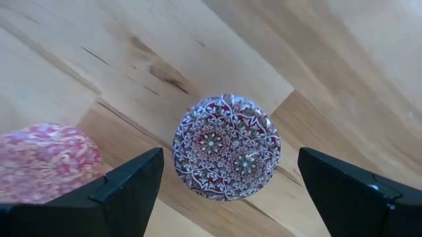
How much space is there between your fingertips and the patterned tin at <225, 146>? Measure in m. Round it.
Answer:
0.01
